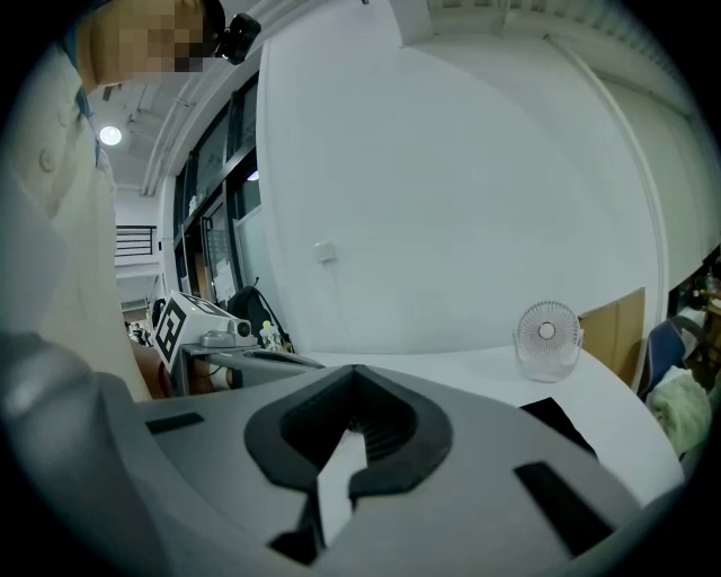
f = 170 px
the depth at the point at (344, 284) (m)?
0.804 m
Determine whether the point at (493, 202) is positioned farther from the camera than the point at (287, 275).
nope
Estimate how far from the lens the point at (310, 239) is. Use m.
0.844 m
Identify whichever of the point at (217, 352) and the point at (365, 248) lies farther from the camera.
the point at (365, 248)
Under 3 m from the camera, the point at (211, 294)?
yep
